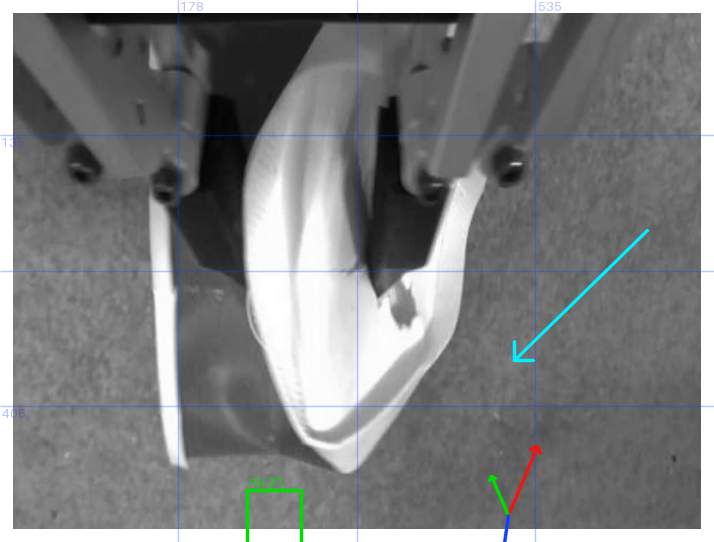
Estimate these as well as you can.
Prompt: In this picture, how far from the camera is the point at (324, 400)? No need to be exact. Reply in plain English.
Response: The depth is 12cm.

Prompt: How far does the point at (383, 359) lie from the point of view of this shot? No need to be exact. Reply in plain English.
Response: The depth is 14cm.

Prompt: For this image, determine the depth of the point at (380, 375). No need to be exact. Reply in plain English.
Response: Somewhere near 14cm.

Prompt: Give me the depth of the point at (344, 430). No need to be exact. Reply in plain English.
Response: Close to 13cm.

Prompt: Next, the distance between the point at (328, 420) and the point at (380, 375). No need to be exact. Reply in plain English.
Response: Approximately 2cm.

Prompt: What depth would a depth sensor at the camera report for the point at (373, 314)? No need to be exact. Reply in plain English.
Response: Roughly 13cm.

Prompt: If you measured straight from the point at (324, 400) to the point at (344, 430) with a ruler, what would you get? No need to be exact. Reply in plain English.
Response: They're about 1cm apart.

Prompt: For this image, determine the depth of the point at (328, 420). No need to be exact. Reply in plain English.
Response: 13cm.

